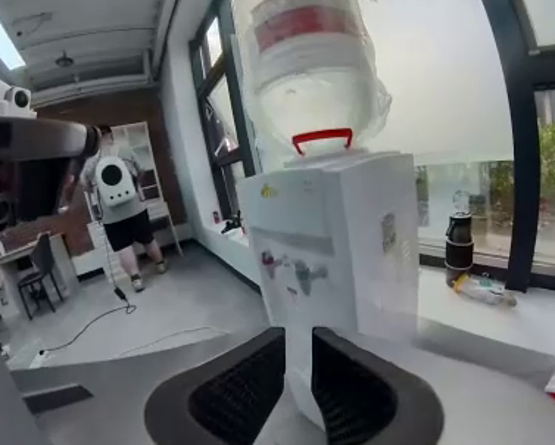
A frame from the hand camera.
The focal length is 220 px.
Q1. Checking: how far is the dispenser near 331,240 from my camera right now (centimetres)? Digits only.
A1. 31.9

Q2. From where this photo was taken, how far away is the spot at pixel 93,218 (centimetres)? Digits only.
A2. 262.2

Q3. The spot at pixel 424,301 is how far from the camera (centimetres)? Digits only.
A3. 59.9

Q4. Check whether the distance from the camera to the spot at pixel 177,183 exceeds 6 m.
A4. No

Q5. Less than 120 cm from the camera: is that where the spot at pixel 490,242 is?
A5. Yes

